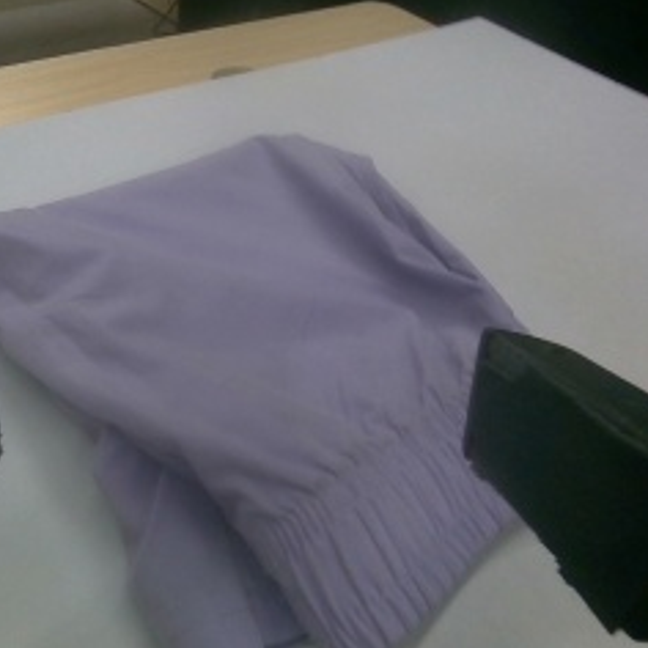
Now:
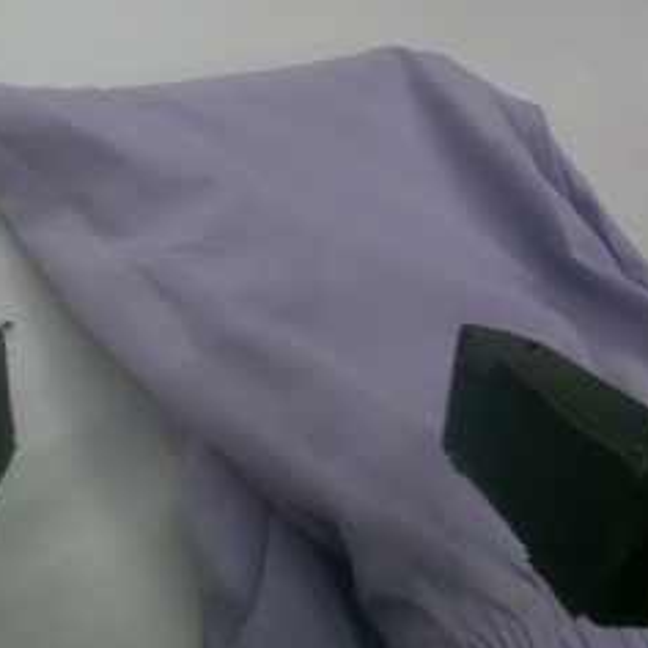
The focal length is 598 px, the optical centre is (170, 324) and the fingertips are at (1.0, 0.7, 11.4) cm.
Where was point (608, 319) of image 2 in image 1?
[439, 302]
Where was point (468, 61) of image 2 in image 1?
[319, 133]
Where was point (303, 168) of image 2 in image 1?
[181, 236]
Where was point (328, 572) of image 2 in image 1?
[213, 514]
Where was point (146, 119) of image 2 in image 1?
[61, 221]
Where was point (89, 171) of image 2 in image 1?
[14, 261]
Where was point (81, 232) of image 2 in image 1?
[14, 303]
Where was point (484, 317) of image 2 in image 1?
[342, 316]
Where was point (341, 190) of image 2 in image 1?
[212, 246]
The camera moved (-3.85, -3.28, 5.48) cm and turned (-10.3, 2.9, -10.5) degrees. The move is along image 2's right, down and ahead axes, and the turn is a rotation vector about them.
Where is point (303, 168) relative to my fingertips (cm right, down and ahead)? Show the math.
Same point in image 1: (181, 236)
Lens distortion: small
With the camera's turn undone = (181, 236) rotated by (10.3, -2.9, 10.5) degrees = (177, 123)
Disparity in x = 177 - 303 = -126 px
Pixels from centre = 177 - 170 = 7 px
Depth = (focal length · move right - pixels from centre · move ahead) / disparity = (598 · (-3.85) - 7 · 5.48) / (-126) = (-2302.3 - 38.36) / (-126) = -2340.66 / (-126) = 18.6 cm
Right of the camera = (x - centre x) · depth / focal length = (303 - 170) · 18.6 / 598 = 4.1 cm
Down from the camera = (y - centre y) · depth / focal length = (168 - 324) · 18.6 / 598 = -4.9 cm
Offset = (right, down, depth) - fingertips = (4.1, -4.9, 18.6) - (1.0, 0.7, 11.4) = (3.1, -5.6, 7.2) cm
Between the fingers? no
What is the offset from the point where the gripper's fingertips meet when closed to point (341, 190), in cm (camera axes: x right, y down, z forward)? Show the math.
Same point in image 1: (212, 246)
Lens distortion: small
With the camera's turn undone = (212, 246) rotated by (10.3, -2.9, 10.5) degrees = (207, 140)
Disparity in x = 207 - 341 = -134 px
Pixels from centre = 207 - 170 = 37 px
Depth = (focal length · move right - pixels from centre · move ahead) / disparity = (598 · (-3.85) - 37 · 5.48) / (-134) = (-2302.3 - 202.76) / (-134) = -2505.06 / (-134) = 18.7 cm
Right of the camera = (x - centre x) · depth / focal length = (341 - 170) · 18.7 / 598 = 5.3 cm
Down from the camera = (y - centre y) · depth / focal length = (190 - 324) · 18.7 / 598 = -4.2 cm
Offset = (right, down, depth) - fingertips = (5.3, -4.2, 18.7) - (1.0, 0.7, 11.4) = (4.3, -4.9, 7.3) cm
Between the fingers? no
